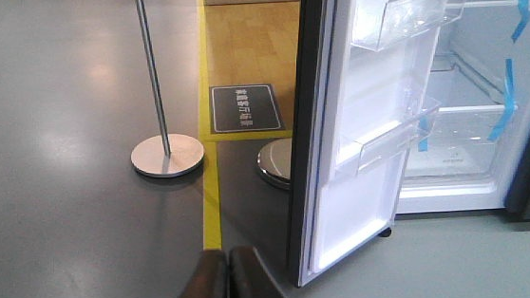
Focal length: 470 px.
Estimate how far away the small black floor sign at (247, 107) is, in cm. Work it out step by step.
True span ≈ 28.8 cm
Endpoints: (212, 110), (276, 106)
Span in pixels = √((276 − 212)² + (110 − 106)²) = 64 px
Distance = focal length × true span / span in pixels = 470 × 28.8 / 64 = 211.5 cm
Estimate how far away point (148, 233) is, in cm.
144.1
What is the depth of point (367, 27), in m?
0.793
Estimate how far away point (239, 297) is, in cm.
9.3
